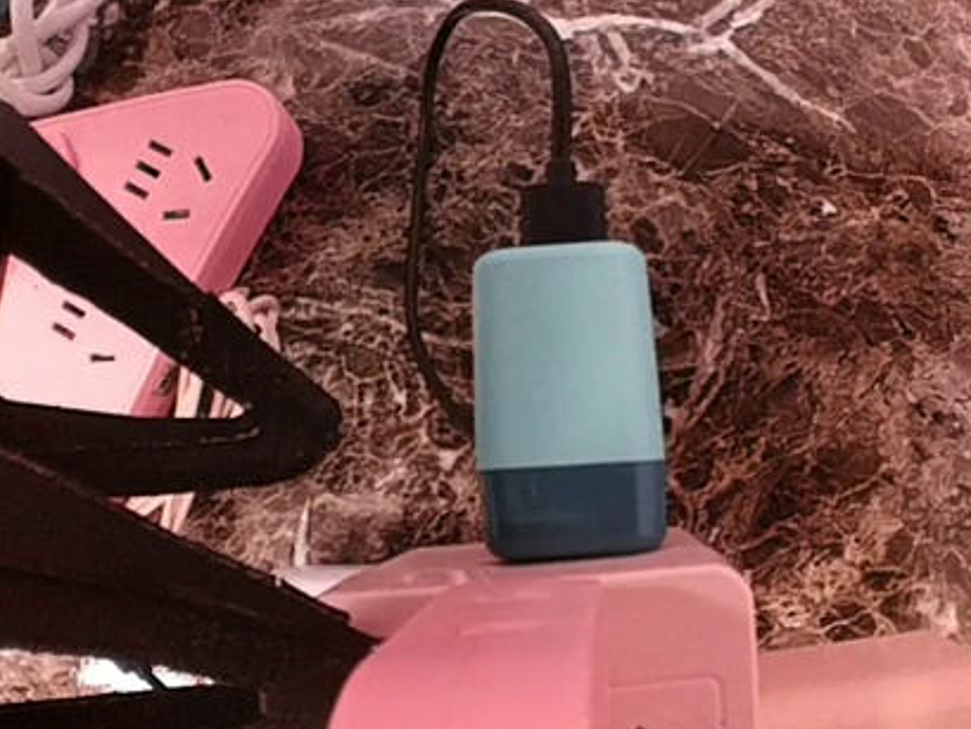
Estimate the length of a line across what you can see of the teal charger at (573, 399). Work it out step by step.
Actual span ≈ 2.6 cm
Endpoints: (475, 408), (657, 393)
Apparent span = √((657 − 475)² + (408 − 393)²) = 183 px
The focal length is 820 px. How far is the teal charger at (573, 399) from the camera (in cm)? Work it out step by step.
Distance = focal length × actual span ÷ apparent span = 820 × 2.6 ÷ 183 = 11.7 cm
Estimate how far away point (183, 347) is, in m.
0.108
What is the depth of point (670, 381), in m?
0.213
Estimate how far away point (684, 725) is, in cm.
9.6
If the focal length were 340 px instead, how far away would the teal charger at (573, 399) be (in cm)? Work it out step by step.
Distance = focal length × actual span ÷ apparent span = 340 × 2.6 ÷ 183 = 4.8 cm
